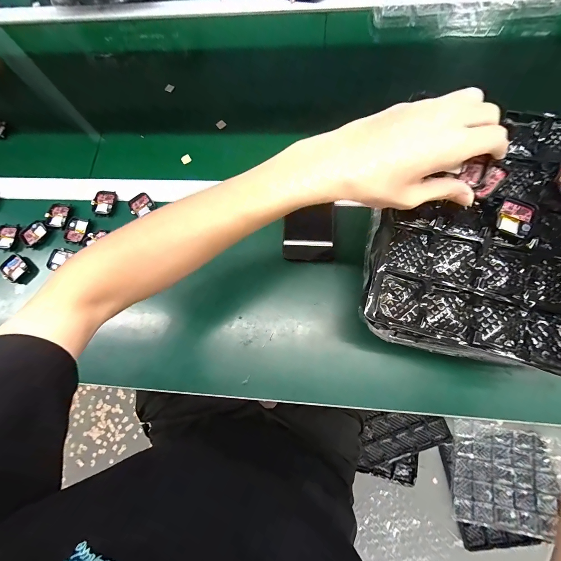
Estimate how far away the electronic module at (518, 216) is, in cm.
29.3
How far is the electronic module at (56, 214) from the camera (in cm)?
47.9
